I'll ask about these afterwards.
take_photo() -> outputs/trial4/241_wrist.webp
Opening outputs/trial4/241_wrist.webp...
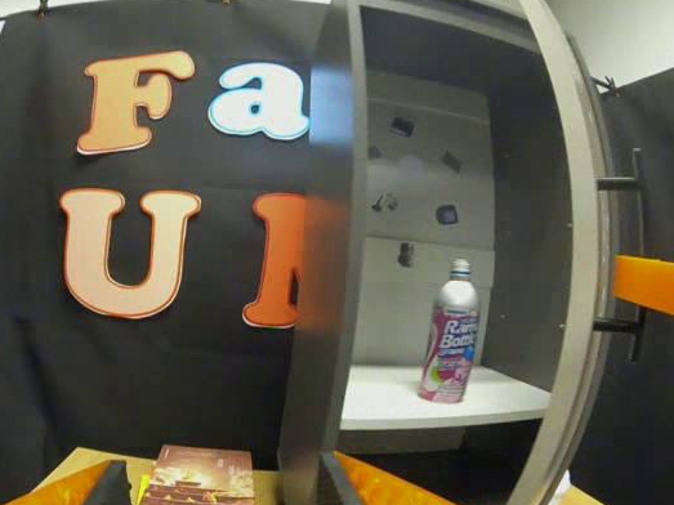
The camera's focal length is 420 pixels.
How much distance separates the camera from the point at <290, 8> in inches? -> 38.3
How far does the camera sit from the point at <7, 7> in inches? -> 29.5
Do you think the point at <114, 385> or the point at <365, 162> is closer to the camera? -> point at <365, 162>
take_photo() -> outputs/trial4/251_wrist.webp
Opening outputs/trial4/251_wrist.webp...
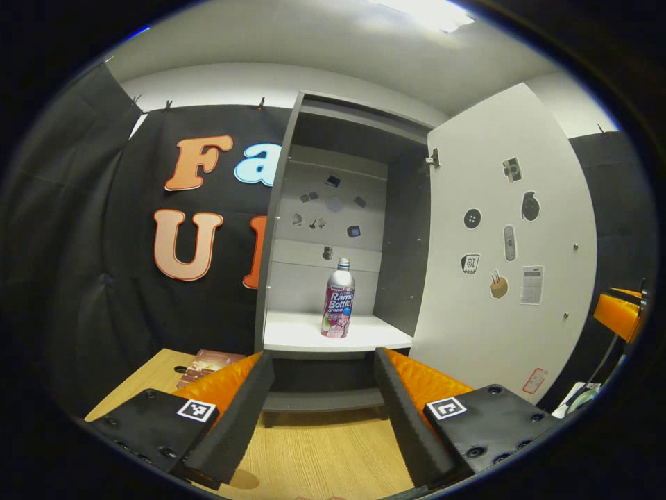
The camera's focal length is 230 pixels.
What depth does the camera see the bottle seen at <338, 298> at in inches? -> 18.6
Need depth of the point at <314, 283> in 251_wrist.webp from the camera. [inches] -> 28.0
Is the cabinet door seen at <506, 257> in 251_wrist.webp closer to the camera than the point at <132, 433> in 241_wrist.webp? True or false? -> True
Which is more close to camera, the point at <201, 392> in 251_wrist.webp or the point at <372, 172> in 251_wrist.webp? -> point at <201, 392> in 251_wrist.webp
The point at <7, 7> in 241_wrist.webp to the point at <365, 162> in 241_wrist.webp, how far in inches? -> 50.5
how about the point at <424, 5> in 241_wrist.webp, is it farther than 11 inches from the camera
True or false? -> True
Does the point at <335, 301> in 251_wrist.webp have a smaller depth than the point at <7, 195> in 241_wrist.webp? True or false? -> True
